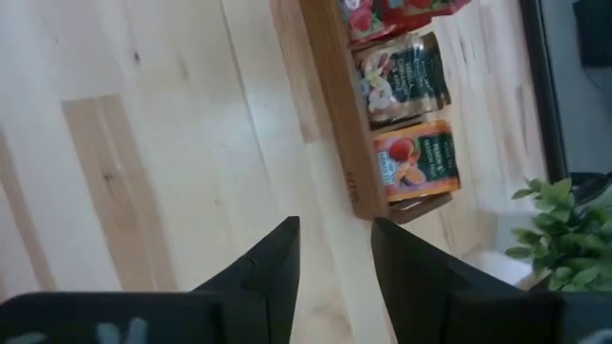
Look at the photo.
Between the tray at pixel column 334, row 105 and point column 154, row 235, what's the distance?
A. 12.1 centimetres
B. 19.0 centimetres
B. 19.0 centimetres
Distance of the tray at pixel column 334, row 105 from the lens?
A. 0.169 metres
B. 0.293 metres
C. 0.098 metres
B. 0.293 metres
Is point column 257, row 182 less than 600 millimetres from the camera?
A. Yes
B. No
A. Yes
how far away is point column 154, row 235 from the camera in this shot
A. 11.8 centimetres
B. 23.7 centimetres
B. 23.7 centimetres
